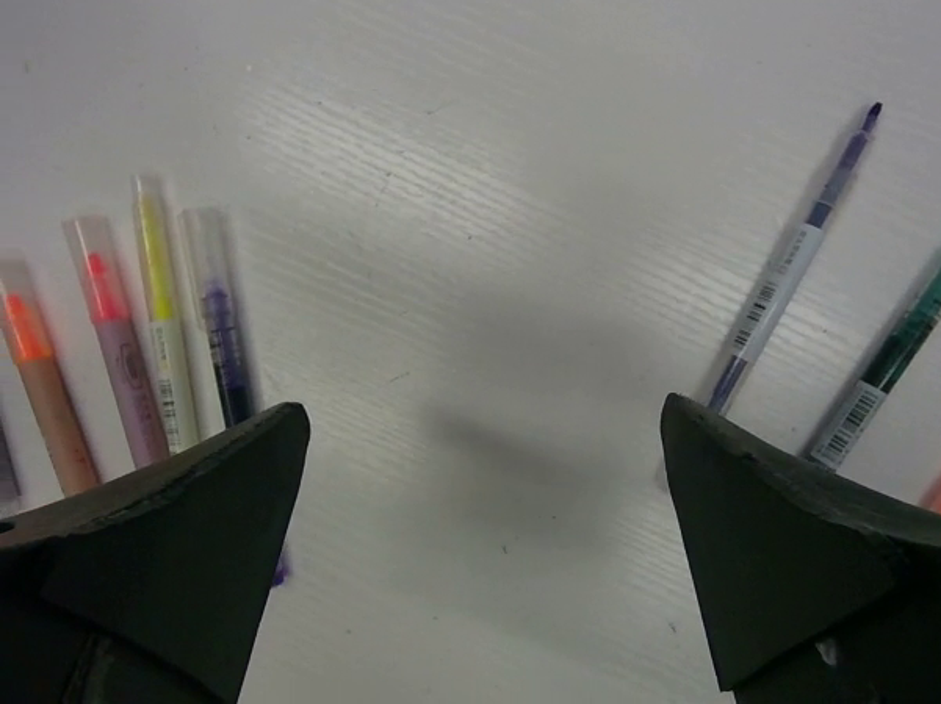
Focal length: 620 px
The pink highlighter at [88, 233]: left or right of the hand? Left.
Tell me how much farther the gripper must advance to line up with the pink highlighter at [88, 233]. 9.3 cm.
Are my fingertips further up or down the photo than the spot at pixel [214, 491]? Up.
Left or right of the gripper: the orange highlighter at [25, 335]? Left.
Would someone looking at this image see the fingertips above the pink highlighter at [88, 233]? No.
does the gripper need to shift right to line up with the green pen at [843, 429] Yes.
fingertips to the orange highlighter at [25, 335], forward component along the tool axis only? 6.5 cm.
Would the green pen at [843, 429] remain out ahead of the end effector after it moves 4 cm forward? No.
